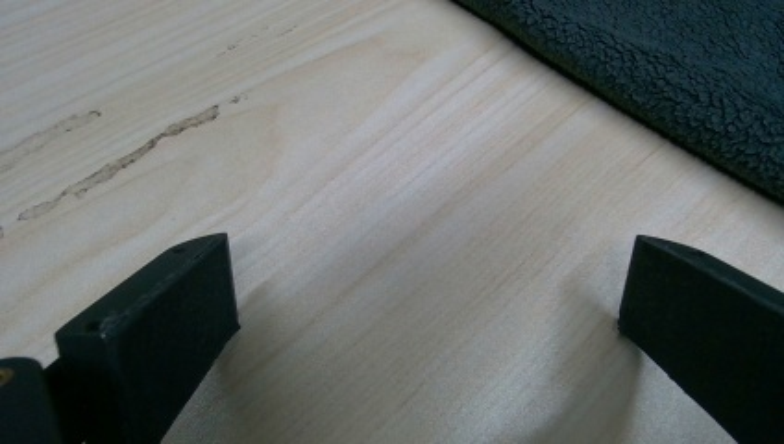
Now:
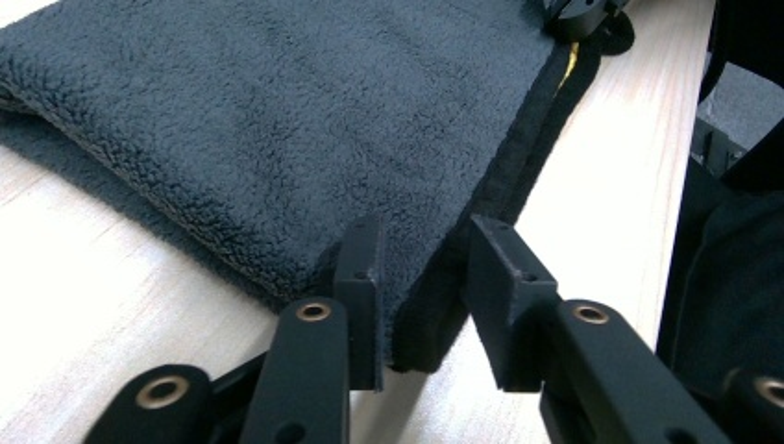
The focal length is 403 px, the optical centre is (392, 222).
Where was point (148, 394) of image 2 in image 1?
on the gripper
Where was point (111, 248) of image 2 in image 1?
[660, 166]
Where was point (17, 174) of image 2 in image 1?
[568, 93]
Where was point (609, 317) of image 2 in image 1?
on the gripper
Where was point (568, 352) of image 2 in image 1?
on the gripper
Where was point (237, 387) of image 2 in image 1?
on the gripper
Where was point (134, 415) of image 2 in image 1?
on the gripper
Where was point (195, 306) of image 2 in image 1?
[752, 233]
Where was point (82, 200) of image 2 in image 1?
[624, 121]
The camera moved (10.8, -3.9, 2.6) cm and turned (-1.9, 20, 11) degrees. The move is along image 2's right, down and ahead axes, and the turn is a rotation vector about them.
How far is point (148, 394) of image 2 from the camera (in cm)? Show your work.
Same point in image 1: it moves with the camera, so can't triangulate
Depth: about 5.4 cm
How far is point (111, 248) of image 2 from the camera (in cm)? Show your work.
Same point in image 1: (660, 166)
Lens distortion: small
Corrected for the turn = (660, 166) rotated by (1.9, -20, -11) degrees = (477, 130)
Disparity in x = 477 - 111 = 366 px
Pixels from centre = 477 - 392 = 85 px
Depth = (focal length * move right - pixels from centre * move ahead) / disparity = (403 * 10.8 - 85 * 2.6) / 366 = (4352.4 - 221) / 366 = 4131.4 / 366 = 11.3 cm
